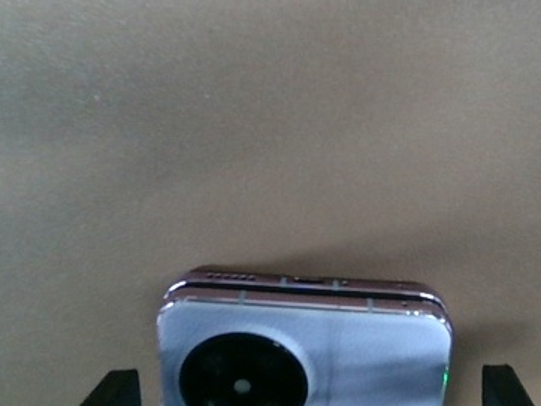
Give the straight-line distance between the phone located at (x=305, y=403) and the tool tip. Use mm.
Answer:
That's about 18 millimeters.
